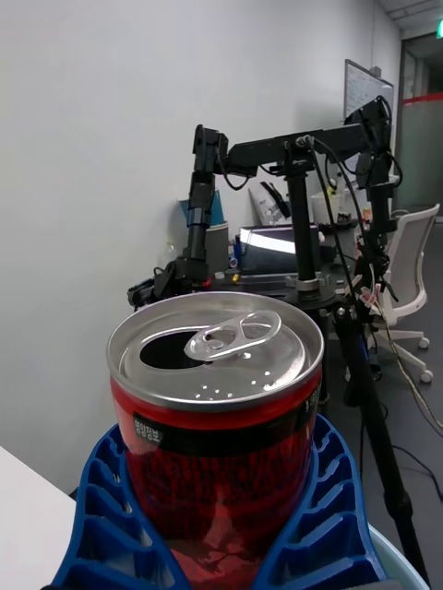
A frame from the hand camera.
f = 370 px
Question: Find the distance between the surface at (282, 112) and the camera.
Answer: Approx. 249.3 cm.

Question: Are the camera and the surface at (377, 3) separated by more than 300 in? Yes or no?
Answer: No.

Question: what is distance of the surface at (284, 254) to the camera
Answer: Approx. 164.2 cm.

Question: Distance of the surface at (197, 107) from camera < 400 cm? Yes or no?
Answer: Yes.

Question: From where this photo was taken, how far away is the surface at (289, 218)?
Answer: Approx. 234.4 cm.

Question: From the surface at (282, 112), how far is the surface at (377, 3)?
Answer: Approx. 289.5 cm.

